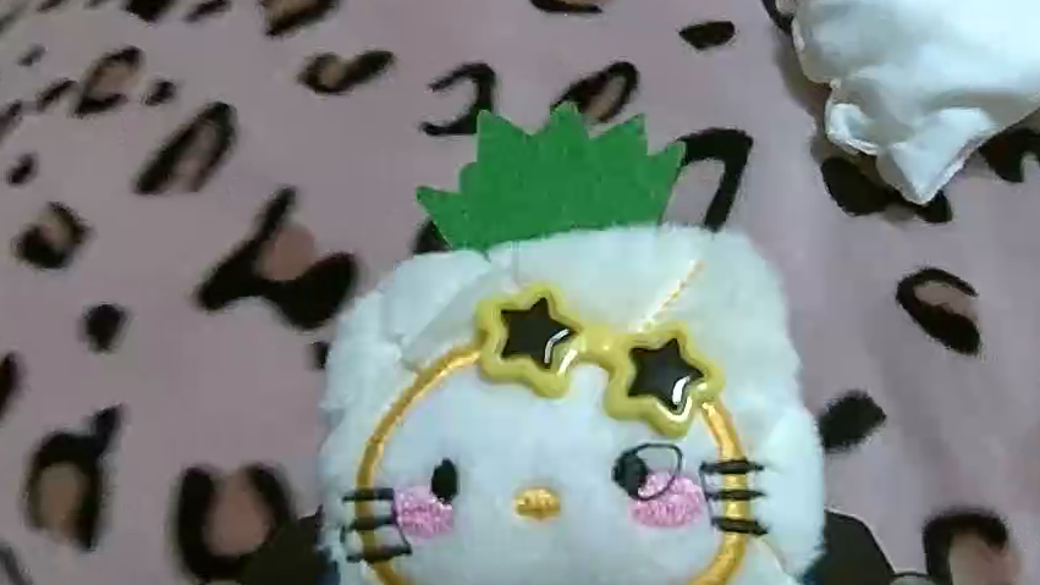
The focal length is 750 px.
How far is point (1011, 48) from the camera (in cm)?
16.9
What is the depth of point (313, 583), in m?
0.080
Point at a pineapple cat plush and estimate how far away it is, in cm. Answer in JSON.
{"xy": [563, 463], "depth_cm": 8.0}
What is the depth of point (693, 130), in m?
0.199
